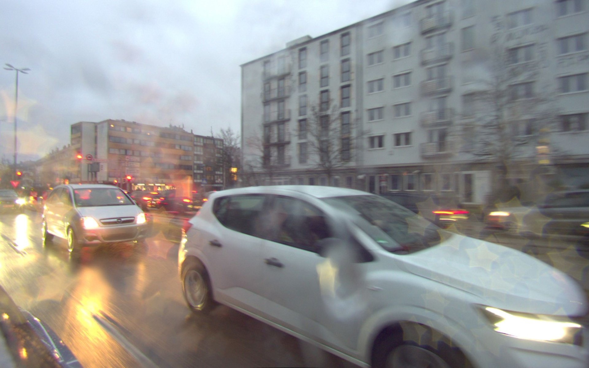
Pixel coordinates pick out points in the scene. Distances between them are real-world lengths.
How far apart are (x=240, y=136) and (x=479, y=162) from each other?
30.8 meters

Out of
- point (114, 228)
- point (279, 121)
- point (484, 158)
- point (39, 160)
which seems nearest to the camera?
point (114, 228)

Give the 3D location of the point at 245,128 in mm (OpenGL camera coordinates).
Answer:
(-6120, 7333, -42320)

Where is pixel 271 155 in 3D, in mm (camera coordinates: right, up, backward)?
(-2436, 3481, -39304)

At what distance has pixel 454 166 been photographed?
26.2 metres

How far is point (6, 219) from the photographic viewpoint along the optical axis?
63.3 ft

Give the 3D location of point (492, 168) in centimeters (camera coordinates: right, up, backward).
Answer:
(1624, 114, -2454)

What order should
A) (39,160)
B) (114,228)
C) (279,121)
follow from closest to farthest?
(114,228), (39,160), (279,121)

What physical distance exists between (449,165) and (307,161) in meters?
15.0

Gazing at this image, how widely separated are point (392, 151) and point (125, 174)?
114ft

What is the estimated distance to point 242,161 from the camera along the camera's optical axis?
4245cm

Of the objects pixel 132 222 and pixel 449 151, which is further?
pixel 449 151

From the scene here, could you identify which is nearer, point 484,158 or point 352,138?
point 484,158

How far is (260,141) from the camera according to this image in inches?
1595

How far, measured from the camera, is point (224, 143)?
131ft

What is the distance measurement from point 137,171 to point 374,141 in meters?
32.5

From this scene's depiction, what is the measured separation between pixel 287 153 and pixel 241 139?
8424mm

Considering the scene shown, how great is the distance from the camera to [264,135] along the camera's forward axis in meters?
40.3

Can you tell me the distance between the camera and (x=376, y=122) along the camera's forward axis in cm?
3071

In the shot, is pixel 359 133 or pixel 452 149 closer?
pixel 452 149

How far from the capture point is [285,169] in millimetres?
37764

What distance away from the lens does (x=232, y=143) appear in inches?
1598

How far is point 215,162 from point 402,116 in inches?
1003
